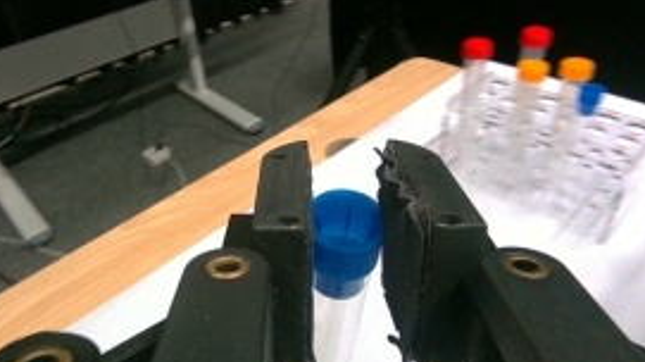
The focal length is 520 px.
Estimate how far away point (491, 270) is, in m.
0.071
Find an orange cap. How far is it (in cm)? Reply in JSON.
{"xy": [577, 70], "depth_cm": 38.8}
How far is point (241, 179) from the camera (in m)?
0.538
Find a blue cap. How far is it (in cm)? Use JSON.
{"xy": [348, 215], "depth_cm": 9.7}
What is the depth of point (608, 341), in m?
0.057
